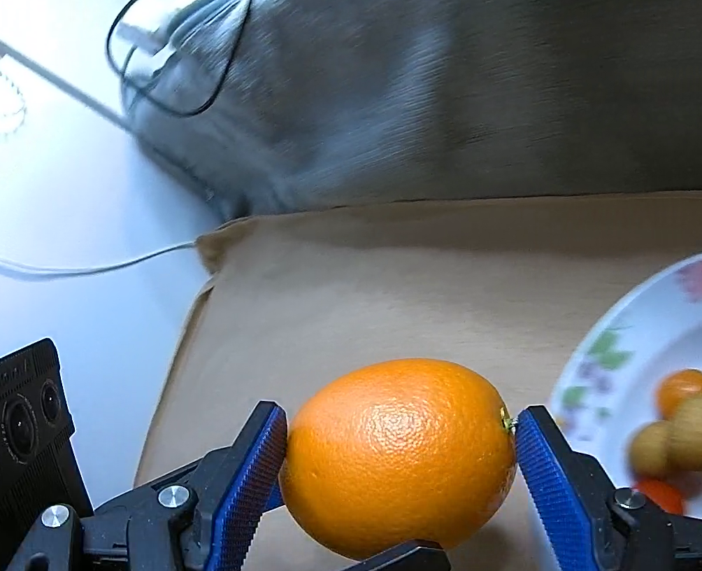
closest to cam between point (544, 464) and point (325, 225)?
point (544, 464)
closest to cam between point (562, 511) and point (470, 327)?
point (562, 511)
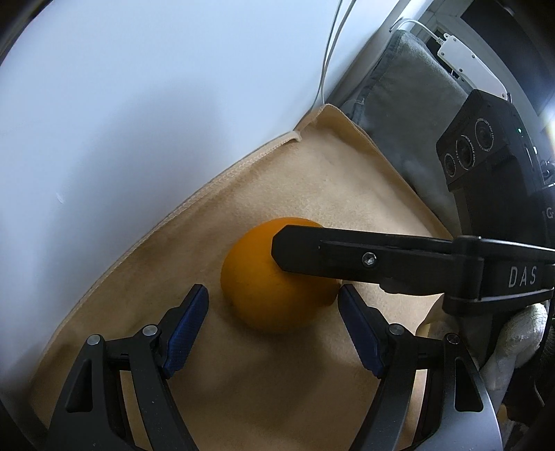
closest to cam between point (228, 63) and point (212, 390)?
point (228, 63)
closest to cam between point (381, 343) and point (326, 372)?
point (381, 343)
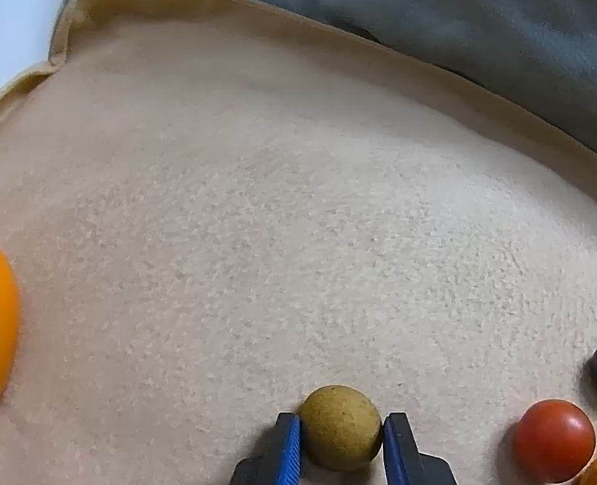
closest to cam between point (168, 419) and point (372, 72)?
point (168, 419)
closest to cam between point (547, 439) and point (345, 91)?
point (547, 439)
